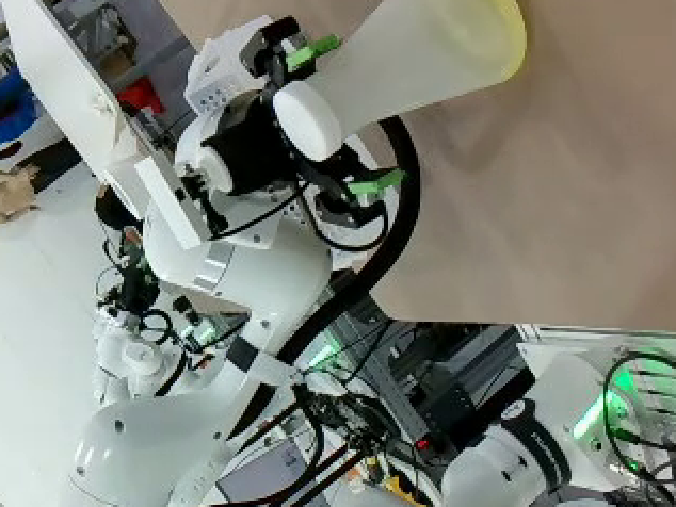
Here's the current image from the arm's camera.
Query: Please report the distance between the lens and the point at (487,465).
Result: 90.8 centimeters
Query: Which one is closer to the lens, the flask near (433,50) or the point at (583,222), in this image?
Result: the flask near (433,50)
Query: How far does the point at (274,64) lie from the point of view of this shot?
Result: 52.8 centimeters
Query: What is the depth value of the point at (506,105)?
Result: 58.6 centimeters
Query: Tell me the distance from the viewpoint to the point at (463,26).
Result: 50.1 centimeters
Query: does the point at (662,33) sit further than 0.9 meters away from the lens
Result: no
